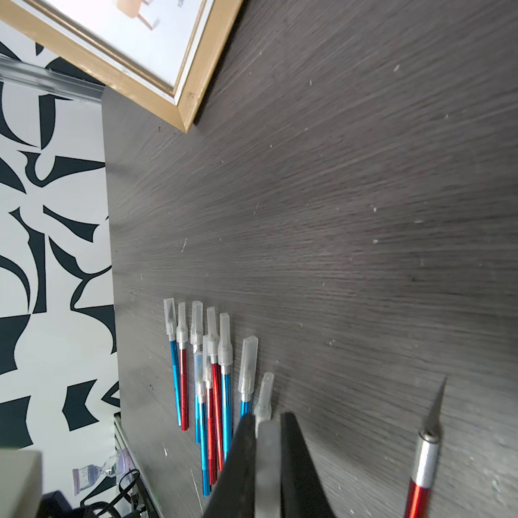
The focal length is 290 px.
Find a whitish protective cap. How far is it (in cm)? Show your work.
Pixel: (251, 342)
Opposite edges: (244, 401), (250, 336)
Span in the image = √((250 − 244)² + (401 − 336)²) = 65 px
Actual span ≈ 4.9 cm
Depth = focal length × actual span ÷ span in the image = 290 × 4.9 ÷ 65 = 21.9 cm
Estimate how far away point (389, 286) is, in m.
0.138
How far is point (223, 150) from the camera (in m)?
0.253
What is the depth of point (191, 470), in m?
0.342
